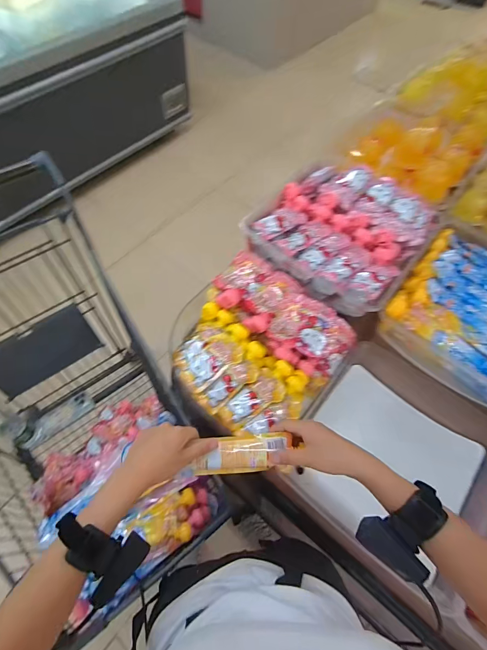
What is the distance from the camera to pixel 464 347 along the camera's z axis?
0.552 m

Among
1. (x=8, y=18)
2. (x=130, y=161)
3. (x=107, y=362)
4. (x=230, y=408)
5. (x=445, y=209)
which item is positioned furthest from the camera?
(x=130, y=161)

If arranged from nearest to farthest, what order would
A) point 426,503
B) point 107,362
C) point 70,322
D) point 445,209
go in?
1. point 426,503
2. point 445,209
3. point 70,322
4. point 107,362

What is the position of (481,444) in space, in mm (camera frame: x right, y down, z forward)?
(425, 216, 608)

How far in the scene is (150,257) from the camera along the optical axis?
1.777 metres

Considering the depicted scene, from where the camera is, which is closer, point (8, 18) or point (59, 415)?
point (59, 415)

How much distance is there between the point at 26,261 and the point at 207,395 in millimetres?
517

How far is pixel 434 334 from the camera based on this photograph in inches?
21.57

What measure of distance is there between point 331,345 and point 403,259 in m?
0.212

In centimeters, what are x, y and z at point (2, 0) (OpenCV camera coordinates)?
(-110.7, -148.0, 143.5)

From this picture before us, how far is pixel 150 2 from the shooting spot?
1.660 m

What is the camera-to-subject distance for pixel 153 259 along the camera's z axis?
178.3 centimetres

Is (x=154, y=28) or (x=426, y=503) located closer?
(x=426, y=503)

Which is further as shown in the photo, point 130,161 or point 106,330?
point 130,161

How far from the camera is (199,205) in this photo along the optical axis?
196.5 cm

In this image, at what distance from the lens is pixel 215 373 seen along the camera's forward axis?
57.1 centimetres

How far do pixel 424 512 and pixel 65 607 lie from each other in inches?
14.95

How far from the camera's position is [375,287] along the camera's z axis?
1.829 ft

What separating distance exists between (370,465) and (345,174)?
561 mm

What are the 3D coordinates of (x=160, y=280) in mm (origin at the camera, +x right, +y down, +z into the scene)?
(-476, -252, 1803)

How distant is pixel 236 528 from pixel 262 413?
0.807 m

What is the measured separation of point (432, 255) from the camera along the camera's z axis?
2.036ft
